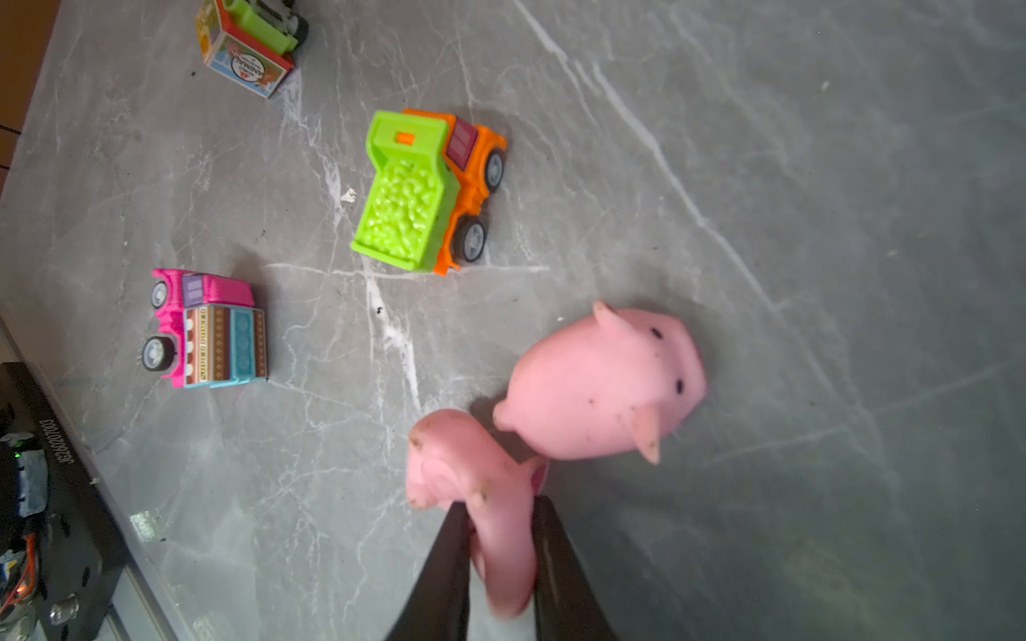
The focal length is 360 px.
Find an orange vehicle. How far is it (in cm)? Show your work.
Position in the image: (422, 230)
Endpoints: (373, 183), (484, 200)
Size in pixels = sqrt((484 - 373)**2 + (200 - 183)**2) = 112 px
True size ~ 3.3 cm
Depth = focal length * true size / size in pixels = 360 * 3.3 / 112 = 10.6 cm
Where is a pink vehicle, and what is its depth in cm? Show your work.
Position in the image: (211, 343)
Endpoints: (204, 274), (204, 385)
Size in pixels = 385 - 274 = 111 px
True size ~ 4.2 cm
Depth = focal length * true size / size in pixels = 360 * 4.2 / 111 = 13.6 cm
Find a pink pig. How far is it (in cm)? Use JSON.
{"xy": [607, 383], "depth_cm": 7.7}
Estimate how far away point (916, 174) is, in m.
0.080
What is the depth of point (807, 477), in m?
0.083
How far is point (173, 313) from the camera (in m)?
0.144
